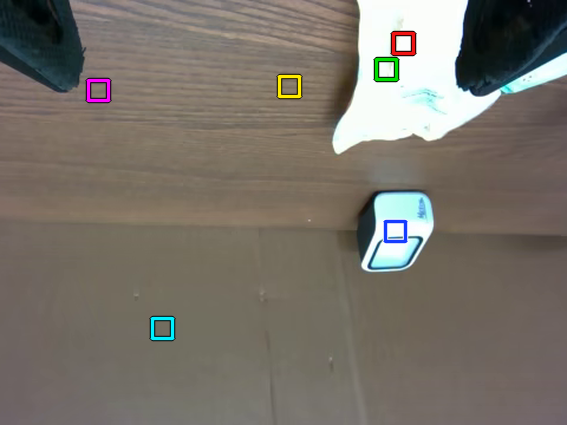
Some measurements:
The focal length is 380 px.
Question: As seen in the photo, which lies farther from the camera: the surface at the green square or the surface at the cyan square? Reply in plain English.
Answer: The surface at the cyan square is further away.

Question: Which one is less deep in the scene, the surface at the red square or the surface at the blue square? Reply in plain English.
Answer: The surface at the red square is nearer the lens.

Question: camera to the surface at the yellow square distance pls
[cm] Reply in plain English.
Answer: Approximately 35.9 cm.

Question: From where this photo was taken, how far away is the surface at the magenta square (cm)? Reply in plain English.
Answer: The depth is 33.4 cm.

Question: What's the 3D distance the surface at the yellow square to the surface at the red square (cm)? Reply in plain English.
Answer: roughly 11.3 cm

